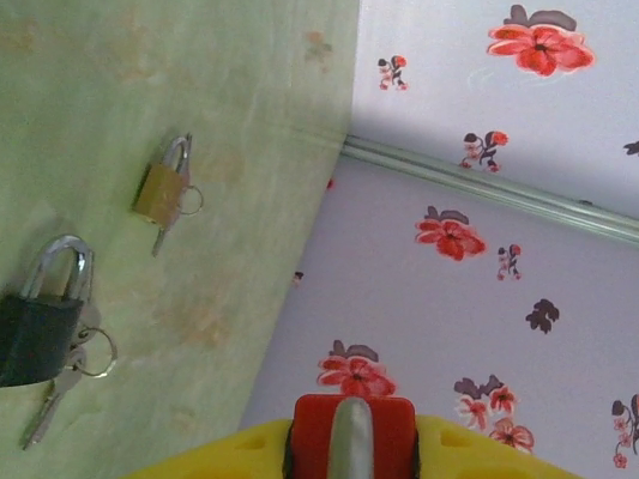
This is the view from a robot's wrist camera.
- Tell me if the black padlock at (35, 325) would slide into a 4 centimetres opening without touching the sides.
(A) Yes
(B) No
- (A) Yes
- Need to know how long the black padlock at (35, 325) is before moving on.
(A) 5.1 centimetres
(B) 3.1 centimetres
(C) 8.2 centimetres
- (A) 5.1 centimetres
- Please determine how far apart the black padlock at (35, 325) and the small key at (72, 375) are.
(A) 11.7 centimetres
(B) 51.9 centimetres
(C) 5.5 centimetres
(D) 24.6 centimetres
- (C) 5.5 centimetres
